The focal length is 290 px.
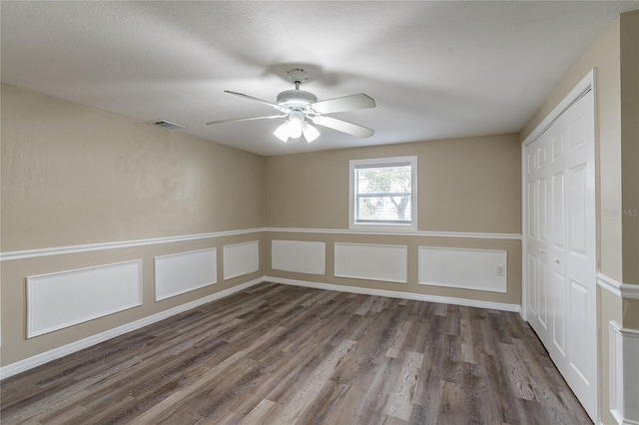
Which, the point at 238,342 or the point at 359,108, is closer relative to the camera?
the point at 359,108

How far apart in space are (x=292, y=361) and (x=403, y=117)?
266cm

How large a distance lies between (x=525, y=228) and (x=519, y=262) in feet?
1.63

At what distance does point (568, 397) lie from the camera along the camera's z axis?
2062 millimetres

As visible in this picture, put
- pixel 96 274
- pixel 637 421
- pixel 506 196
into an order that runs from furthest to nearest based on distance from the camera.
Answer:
pixel 506 196 → pixel 96 274 → pixel 637 421

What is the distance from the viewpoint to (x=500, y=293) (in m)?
3.84

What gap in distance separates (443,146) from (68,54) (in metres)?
4.07

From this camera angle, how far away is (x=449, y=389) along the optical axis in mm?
2158

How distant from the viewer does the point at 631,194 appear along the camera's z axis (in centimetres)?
149

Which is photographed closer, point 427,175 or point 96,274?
point 96,274

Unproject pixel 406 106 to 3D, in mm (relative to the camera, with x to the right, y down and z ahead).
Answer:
(840, -1023, 2797)

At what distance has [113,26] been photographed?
1.58m

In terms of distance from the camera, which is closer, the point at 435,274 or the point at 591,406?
the point at 591,406

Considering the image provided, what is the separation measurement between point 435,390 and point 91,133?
12.6 ft

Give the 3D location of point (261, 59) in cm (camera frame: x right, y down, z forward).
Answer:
(-39, -102, 193)

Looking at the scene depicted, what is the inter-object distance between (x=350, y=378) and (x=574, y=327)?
1664 millimetres

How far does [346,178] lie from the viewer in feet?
15.5

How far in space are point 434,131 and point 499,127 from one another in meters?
0.74

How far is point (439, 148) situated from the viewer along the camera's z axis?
4.15 metres

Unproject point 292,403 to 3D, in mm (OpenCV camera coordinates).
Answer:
(-189, 1318, 2004)

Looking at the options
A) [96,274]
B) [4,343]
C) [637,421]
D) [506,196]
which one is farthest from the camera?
[506,196]

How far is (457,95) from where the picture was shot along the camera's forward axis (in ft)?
8.30

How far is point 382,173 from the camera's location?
4.57m
